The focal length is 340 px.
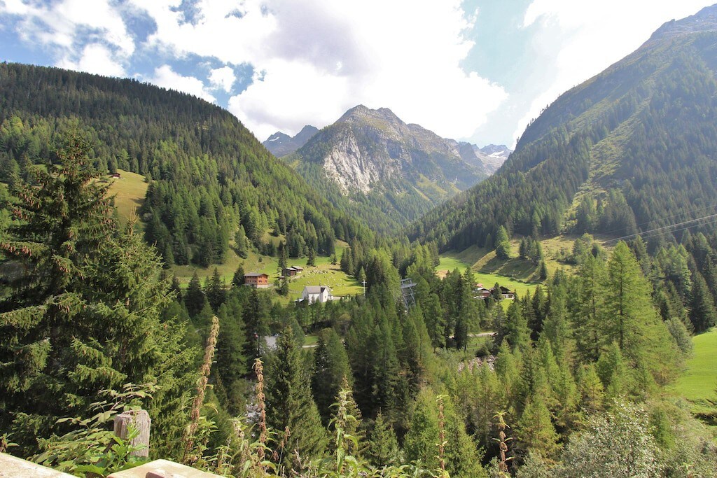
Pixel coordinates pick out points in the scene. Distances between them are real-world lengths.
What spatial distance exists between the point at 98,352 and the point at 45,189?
18.2 ft

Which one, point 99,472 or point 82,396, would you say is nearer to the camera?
point 99,472

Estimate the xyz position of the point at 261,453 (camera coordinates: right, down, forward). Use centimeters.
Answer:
(-130, 289, 452)

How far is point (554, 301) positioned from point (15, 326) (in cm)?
5702

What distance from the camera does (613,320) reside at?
28.6 metres

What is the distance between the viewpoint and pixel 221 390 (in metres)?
36.2

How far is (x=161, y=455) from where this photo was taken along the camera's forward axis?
28.3 feet

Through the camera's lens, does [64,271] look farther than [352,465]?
Yes

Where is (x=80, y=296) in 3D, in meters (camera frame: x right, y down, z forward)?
(-8.51, 1.76, 10.30)

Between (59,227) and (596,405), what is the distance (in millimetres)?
30349

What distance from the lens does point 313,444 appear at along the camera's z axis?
2466 centimetres

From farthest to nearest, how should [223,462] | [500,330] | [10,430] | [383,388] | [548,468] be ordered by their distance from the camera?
[500,330] → [383,388] → [548,468] → [10,430] → [223,462]

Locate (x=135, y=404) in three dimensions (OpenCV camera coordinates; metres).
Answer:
(-3.65, 2.70, 5.52)

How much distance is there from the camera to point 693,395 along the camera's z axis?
88.5 ft

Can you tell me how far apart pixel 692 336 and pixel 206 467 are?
2776 inches

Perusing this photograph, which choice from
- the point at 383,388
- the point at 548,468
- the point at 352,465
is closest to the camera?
the point at 352,465

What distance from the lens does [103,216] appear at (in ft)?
37.8

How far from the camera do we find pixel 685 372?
32.9 metres

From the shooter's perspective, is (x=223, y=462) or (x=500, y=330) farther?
(x=500, y=330)

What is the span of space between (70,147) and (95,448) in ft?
38.4

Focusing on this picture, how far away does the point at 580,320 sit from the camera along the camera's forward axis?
108 ft

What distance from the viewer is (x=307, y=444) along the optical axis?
24.1 metres

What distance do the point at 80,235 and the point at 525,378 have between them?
3071 centimetres
